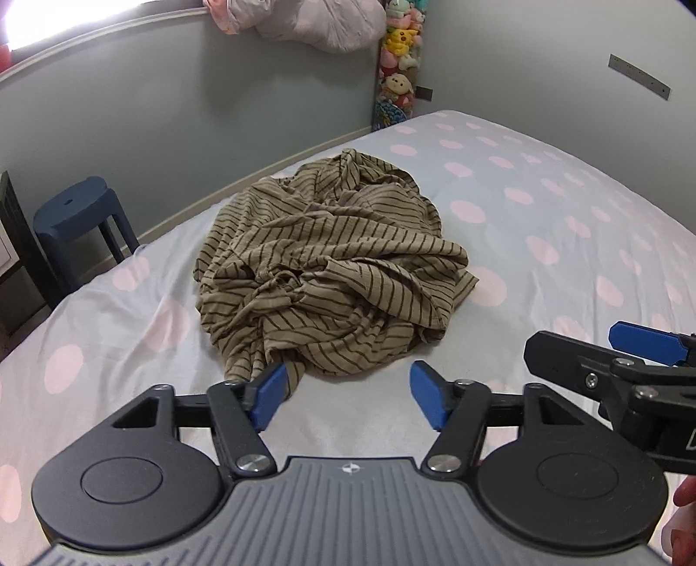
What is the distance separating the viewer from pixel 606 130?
122.8cm

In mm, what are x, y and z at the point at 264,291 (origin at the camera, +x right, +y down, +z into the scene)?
(-93, 1, 334)

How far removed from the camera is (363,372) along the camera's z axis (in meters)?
0.348

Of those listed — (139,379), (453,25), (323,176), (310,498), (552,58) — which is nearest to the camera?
(310,498)

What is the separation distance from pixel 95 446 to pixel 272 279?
0.297 metres

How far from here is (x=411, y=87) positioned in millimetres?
1750

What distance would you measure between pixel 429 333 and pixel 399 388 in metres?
0.072

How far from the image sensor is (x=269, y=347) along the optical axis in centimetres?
31.2

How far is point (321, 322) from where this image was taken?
339mm

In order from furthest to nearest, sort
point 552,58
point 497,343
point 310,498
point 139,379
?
point 552,58, point 497,343, point 139,379, point 310,498

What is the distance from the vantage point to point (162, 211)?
1.147m

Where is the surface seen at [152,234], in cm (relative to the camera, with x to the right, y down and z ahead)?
(-84.6, -23.7, 116.4)

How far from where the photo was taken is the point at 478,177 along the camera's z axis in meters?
0.667

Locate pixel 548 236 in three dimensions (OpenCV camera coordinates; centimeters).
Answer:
(36.9, -10.2, 52.4)

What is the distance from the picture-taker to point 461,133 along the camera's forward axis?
2.991ft

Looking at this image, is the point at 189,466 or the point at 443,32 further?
the point at 443,32

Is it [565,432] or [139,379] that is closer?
[565,432]

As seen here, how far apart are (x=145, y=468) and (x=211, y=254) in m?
0.400

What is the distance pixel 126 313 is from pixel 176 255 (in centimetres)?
12.2

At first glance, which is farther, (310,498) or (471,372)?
(471,372)

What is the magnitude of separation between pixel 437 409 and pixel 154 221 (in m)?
1.391

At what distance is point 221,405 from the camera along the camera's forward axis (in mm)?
81

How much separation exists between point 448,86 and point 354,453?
218.3 cm
